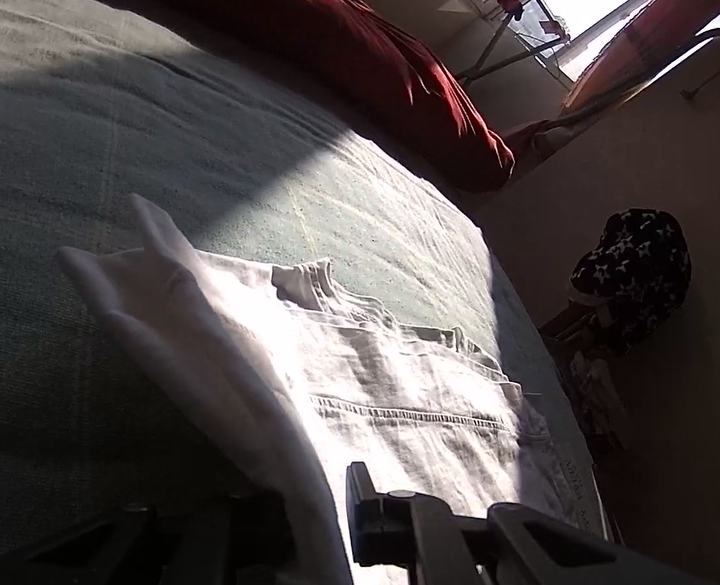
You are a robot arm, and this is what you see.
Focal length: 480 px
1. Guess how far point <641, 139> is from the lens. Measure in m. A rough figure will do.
1.62 m
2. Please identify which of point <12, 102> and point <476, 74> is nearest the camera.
point <12, 102>
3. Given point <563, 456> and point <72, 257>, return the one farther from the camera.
point <563, 456>
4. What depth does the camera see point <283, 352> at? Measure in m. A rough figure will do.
0.25 m
